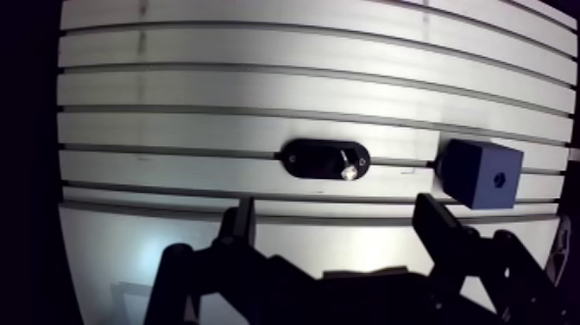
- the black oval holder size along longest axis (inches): 4
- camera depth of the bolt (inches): 15
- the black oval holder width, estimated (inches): 2
